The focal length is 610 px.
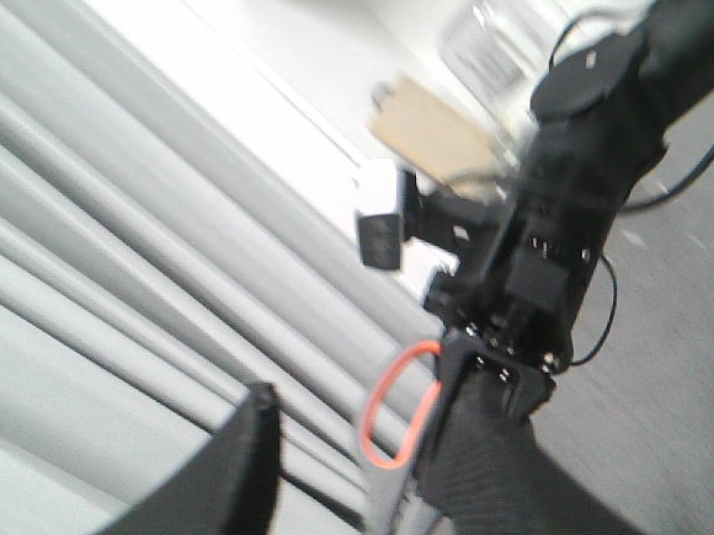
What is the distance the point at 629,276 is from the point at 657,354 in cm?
16.9

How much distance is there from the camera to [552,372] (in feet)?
0.86

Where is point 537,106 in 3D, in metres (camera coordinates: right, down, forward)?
(0.100, -0.090, 0.335)

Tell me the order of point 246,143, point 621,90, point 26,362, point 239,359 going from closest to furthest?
point 621,90
point 26,362
point 239,359
point 246,143

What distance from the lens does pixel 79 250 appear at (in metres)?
0.76

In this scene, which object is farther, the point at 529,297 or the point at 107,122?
the point at 107,122

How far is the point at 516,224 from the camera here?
0.28 m

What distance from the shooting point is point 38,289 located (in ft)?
2.22

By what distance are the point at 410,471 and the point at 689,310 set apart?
21.73 inches

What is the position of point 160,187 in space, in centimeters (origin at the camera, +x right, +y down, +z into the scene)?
(-28.1, -11.5, 87.6)

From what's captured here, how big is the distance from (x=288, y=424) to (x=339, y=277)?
0.29 m

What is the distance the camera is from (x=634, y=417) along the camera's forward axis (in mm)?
649

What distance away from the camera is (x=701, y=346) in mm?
642

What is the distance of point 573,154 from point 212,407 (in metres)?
0.55

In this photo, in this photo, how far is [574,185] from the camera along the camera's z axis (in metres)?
0.28

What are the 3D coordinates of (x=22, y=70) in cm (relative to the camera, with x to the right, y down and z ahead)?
(-45.0, -26.6, 82.8)

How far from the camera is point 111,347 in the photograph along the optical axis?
2.259 ft

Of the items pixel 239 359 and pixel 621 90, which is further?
pixel 239 359

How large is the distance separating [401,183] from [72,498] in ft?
1.55

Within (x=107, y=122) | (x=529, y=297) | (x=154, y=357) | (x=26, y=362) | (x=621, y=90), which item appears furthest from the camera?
(x=107, y=122)

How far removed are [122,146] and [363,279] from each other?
0.43m

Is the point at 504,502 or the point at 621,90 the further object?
the point at 621,90

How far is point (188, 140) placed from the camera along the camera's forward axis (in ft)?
3.08
